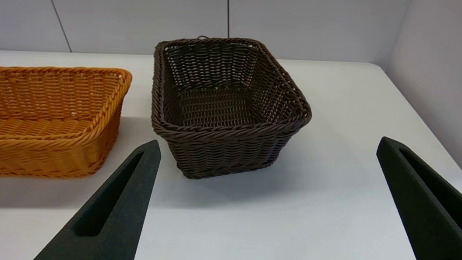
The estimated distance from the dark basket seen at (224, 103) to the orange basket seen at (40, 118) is 0.32 m.
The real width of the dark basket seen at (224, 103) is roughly 0.20 m.
